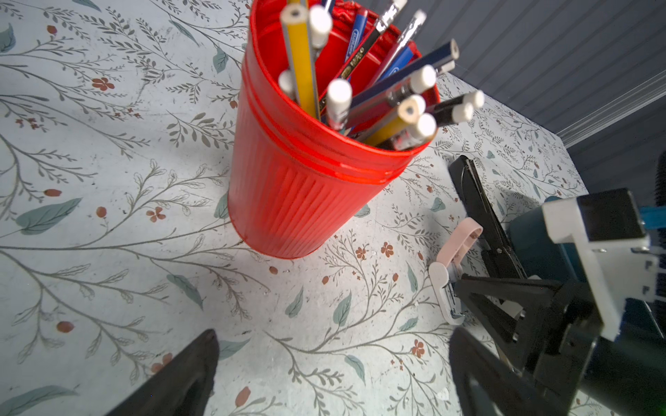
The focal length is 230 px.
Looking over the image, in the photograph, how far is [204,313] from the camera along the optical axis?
0.174 m

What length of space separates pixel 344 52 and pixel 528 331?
0.242 meters

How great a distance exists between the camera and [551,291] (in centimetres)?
18.8

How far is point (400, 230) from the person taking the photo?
0.942 ft

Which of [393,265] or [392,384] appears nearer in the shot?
[392,384]

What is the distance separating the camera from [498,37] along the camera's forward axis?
518 mm

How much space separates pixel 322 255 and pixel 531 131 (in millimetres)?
690

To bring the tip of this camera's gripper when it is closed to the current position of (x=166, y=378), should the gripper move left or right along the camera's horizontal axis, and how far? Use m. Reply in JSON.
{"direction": "left", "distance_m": 0.048}

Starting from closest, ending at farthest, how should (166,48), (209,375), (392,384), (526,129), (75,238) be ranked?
(209,375) → (75,238) → (392,384) → (166,48) → (526,129)

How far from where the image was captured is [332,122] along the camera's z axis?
0.267 ft

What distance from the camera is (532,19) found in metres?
0.485

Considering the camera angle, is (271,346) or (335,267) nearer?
(271,346)

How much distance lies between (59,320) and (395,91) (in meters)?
0.227

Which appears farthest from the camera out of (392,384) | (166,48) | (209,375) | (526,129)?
(526,129)

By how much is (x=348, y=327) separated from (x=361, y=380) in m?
0.041

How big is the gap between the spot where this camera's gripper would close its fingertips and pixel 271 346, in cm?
11.4

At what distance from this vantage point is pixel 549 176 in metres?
0.542

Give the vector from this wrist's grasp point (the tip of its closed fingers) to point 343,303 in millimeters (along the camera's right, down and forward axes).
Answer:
(11, 34, 128)

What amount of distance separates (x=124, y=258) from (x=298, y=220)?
13.3cm

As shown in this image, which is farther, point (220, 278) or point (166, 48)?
point (166, 48)

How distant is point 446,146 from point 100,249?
455 millimetres

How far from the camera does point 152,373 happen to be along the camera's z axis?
15.1 centimetres

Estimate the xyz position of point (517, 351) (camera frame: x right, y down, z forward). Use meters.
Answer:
(0.152, 0.111, 0.193)

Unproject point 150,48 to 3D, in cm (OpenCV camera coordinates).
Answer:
(-19.0, -15.4, 24.2)

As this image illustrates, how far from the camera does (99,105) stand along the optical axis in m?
0.201

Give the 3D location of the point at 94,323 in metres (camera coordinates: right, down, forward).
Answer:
(-0.152, 0.069, 0.149)

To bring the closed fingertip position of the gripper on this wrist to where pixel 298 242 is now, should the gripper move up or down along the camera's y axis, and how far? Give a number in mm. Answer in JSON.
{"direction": "up", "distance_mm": 27}
